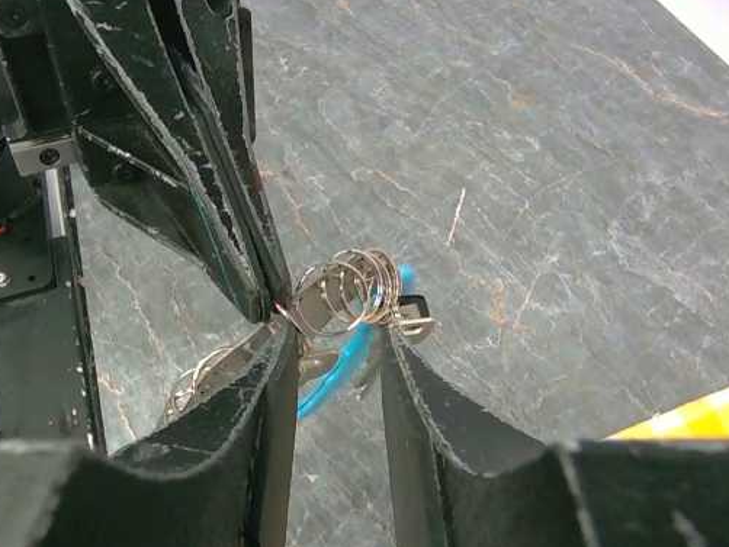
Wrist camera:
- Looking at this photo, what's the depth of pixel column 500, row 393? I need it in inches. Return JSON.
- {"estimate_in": 16.2}
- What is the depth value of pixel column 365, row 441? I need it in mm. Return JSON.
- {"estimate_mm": 387}
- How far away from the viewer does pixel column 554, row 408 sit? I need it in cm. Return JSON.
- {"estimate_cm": 40.9}
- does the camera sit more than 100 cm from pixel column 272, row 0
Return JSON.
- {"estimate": false}
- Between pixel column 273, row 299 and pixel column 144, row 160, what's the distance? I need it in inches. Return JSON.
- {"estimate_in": 2.2}
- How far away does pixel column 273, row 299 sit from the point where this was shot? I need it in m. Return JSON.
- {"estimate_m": 0.148}
